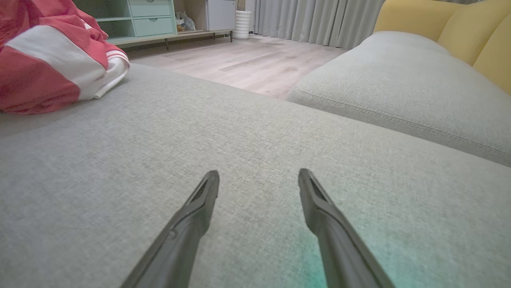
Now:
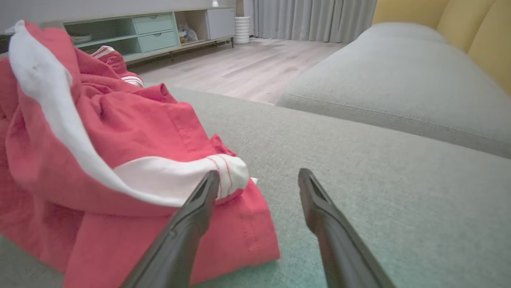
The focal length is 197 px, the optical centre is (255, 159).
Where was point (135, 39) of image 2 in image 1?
[129, 21]
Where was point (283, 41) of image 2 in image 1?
[282, 40]
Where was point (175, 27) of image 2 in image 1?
[173, 13]
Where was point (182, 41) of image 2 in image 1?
[179, 29]
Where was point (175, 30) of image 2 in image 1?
[173, 16]
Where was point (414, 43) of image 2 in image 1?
[423, 52]
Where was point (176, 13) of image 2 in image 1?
[175, 0]
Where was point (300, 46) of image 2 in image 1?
[299, 47]
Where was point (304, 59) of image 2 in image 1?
[304, 60]
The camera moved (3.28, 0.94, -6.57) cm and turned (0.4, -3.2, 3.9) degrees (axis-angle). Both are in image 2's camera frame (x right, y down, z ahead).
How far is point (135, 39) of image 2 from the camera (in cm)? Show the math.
Match in image 1: (129, 21)
Lens distortion: small
With the camera's turn undone = (129, 21) rotated by (-0.4, 3.2, -3.9) degrees = (136, 36)
Shift in y = 36 − 39 = -3 px, too small to triangulate
Estimated depth ≈ 175.8 cm
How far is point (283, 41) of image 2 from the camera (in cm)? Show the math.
Match in image 1: (282, 40)
Lens distortion: small
With the camera's turn undone = (282, 40) rotated by (-0.4, 3.2, -3.9) degrees = (285, 39)
Shift in x = 285 − 283 = 2 px, too small to triangulate
Estimated depth ≈ 317.6 cm
